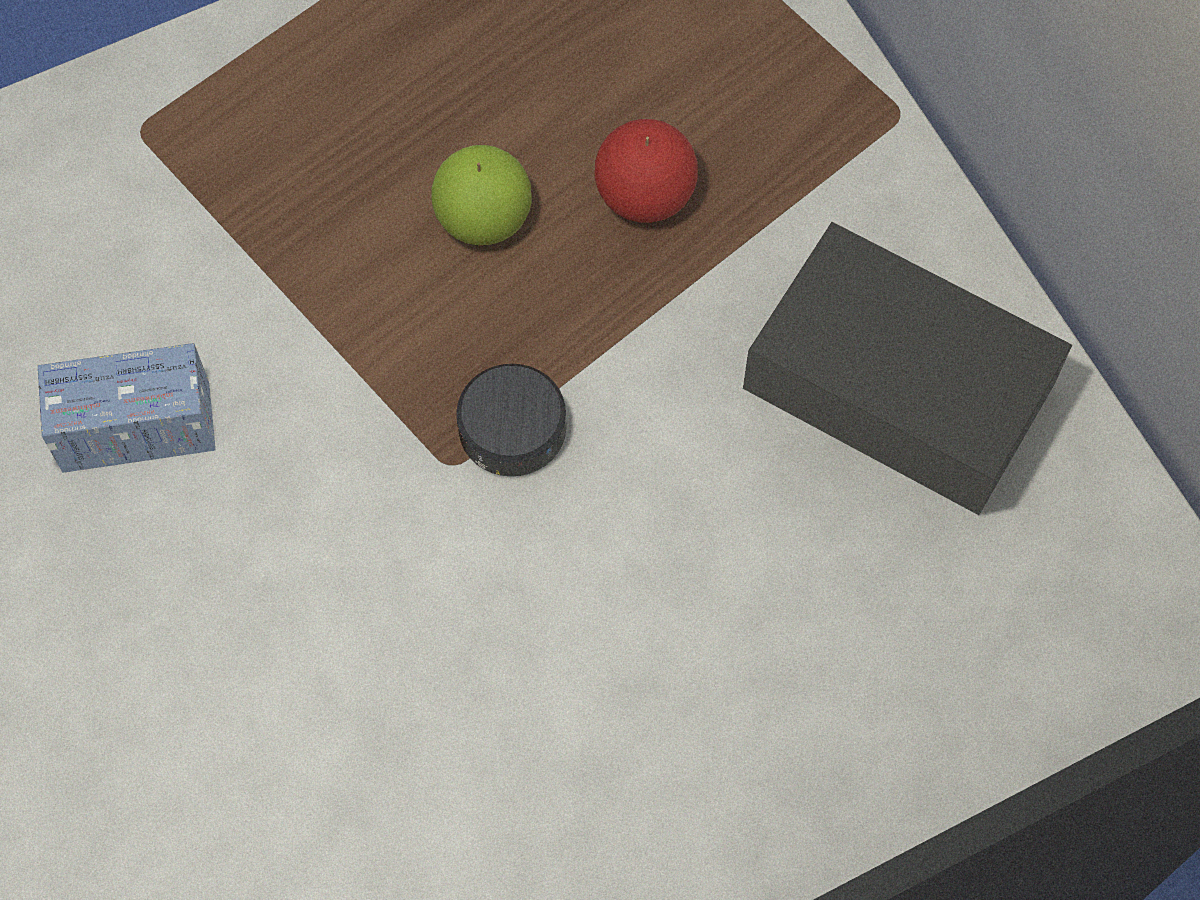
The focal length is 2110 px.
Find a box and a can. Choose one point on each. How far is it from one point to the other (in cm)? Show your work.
Box: at (904, 366), depth: about 161.0 cm
Can: at (511, 419), depth: about 162.8 cm
Offset across the image: about 30.4 cm
Depth offset = 162.8 - 161.0 = 1.8 cm
Distance = sqrt(offset across the image^2 + depth offset^2) = sqrt(30.4^2 + 1.8^2) = 30.5 cm
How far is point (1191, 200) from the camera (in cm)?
171.9
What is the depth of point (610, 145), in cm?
169.2
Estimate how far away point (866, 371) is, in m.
1.608
